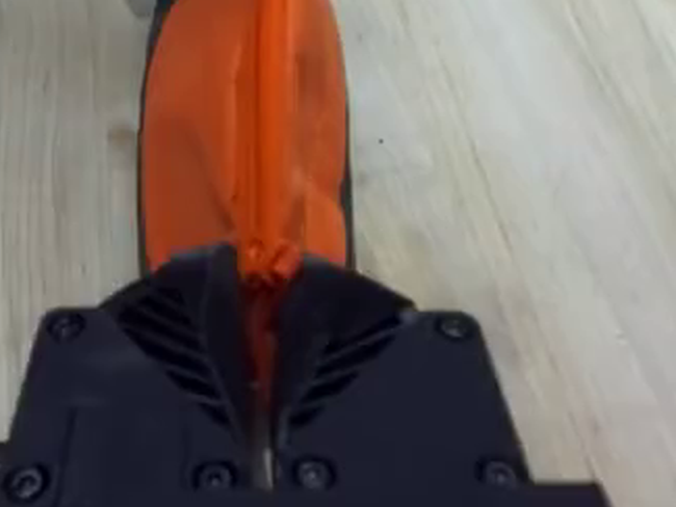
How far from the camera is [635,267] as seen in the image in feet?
1.048

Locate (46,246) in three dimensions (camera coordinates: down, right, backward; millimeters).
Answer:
(-3, -114, -288)

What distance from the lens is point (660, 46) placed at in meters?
0.382

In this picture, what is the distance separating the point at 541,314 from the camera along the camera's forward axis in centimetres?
30.4

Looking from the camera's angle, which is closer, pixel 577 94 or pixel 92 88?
pixel 92 88

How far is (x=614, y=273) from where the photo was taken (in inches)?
12.48

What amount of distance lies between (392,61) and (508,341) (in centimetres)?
14.2

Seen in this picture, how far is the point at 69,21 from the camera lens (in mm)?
343

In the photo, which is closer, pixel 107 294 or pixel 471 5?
pixel 107 294

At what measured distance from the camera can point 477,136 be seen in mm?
342

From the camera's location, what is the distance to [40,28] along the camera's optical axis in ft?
1.114

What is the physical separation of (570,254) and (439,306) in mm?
61

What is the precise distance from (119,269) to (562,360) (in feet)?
0.558

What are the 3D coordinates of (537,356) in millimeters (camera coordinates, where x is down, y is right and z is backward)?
(38, 73, -295)

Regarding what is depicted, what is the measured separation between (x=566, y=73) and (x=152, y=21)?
196mm

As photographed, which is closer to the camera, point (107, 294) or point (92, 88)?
point (107, 294)

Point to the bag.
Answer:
(246, 94)

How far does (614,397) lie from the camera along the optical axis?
0.292 meters
